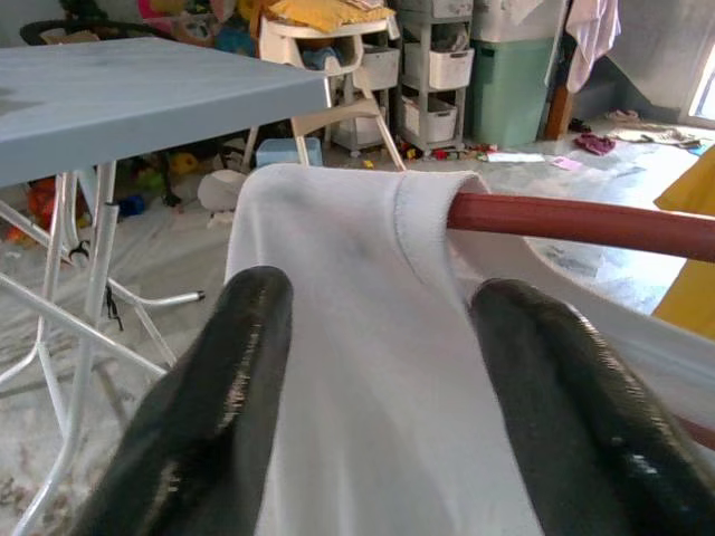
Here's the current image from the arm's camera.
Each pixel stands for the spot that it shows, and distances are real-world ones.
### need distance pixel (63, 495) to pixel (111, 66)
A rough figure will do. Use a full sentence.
From pixel (63, 495) to pixel (111, 66) it is 80 cm.

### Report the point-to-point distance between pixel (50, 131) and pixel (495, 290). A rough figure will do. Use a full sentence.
The vector from pixel (50, 131) to pixel (495, 290) has a length of 52 cm.

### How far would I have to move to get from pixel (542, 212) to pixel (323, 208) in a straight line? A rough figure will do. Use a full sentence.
The actual distance between pixel (542, 212) and pixel (323, 208) is close to 6 cm.

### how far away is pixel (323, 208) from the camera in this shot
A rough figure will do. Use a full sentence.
The depth of pixel (323, 208) is 13 cm.

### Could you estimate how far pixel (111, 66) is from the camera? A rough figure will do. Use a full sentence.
The camera's distance to pixel (111, 66) comes out to 75 cm.

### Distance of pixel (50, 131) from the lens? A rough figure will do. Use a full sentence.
Pixel (50, 131) is at a depth of 46 cm.

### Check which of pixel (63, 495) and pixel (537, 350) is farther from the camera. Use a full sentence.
Between pixel (537, 350) and pixel (63, 495), the one that lies farther from the camera is pixel (63, 495).

